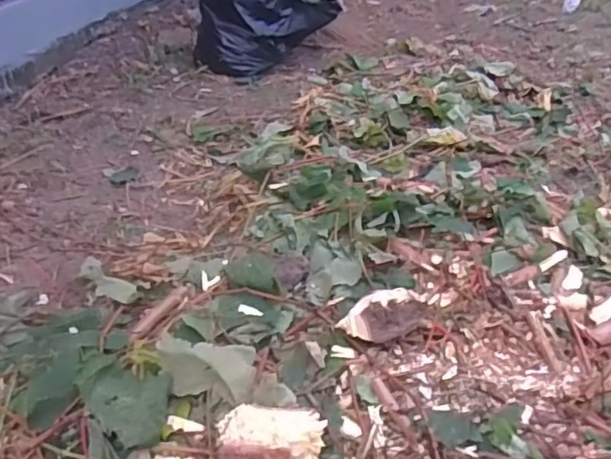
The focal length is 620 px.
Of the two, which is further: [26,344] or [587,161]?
[587,161]

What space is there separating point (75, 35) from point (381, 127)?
3.072ft

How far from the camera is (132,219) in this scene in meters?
1.227

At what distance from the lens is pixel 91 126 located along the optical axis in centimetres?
153.0

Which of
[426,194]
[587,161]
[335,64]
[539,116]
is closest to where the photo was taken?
[426,194]

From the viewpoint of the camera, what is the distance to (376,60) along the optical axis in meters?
1.955

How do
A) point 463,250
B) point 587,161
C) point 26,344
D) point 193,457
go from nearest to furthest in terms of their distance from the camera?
point 193,457 → point 26,344 → point 463,250 → point 587,161

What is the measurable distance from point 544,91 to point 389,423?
4.097ft

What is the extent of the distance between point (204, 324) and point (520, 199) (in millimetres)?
703

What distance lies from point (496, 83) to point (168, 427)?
1.345 m

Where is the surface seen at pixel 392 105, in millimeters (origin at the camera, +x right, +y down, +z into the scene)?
(225, -322, 1596)

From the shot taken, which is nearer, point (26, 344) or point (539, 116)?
point (26, 344)

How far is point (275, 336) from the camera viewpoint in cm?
90.2

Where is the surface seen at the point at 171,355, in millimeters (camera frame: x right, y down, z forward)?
(-182, 171, 844)

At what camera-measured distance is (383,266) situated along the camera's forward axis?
1008 millimetres

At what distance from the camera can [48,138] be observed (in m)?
1.458

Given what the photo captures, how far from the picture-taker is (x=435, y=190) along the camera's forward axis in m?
1.279

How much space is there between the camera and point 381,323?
0.882m

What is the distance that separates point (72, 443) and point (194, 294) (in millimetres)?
307

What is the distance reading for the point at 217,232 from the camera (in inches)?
46.19

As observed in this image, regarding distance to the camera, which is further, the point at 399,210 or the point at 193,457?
the point at 399,210

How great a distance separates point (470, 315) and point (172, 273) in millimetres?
499

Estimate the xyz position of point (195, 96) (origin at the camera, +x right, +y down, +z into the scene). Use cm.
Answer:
(-30.5, -36.6, 170.8)
